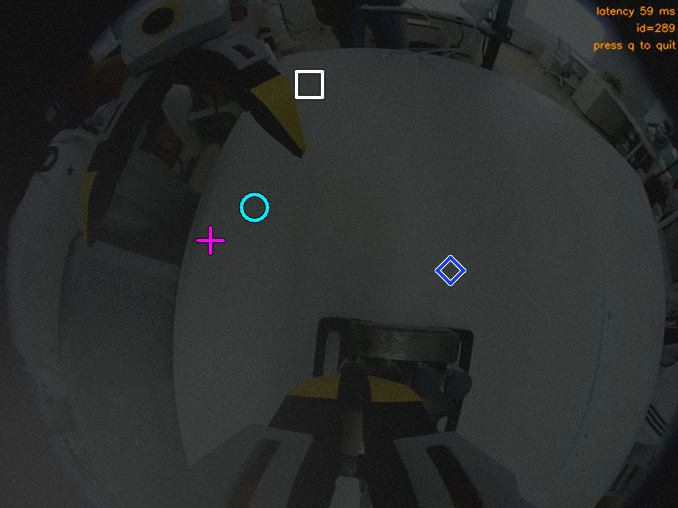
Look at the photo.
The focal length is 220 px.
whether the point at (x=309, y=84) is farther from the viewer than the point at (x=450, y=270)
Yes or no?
yes
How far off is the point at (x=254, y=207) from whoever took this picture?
221 mm
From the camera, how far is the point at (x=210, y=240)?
219 mm
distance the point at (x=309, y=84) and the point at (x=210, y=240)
284 mm
